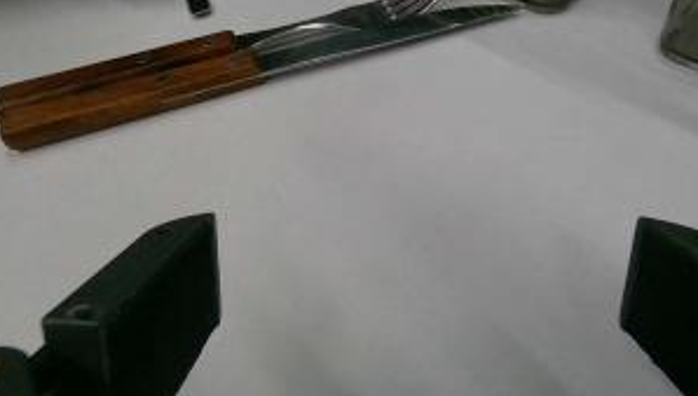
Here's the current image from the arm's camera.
camera-to-spot at <235, 5> distance: 24 cm
nearer item, the spot at <146, 284> vs the spot at <565, 242>: the spot at <146, 284>
the spot at <563, 24> to the spot at <235, 5> dist: 15 cm
the spot at <179, 118> camera depth: 20 cm
farther from viewpoint the spot at <251, 188> vs the spot at <563, 24>: the spot at <563, 24>
dist the spot at <565, 242> to the spot at <251, 188>: 10 cm
d(the spot at <291, 188>, the spot at <179, 118>): 6 cm
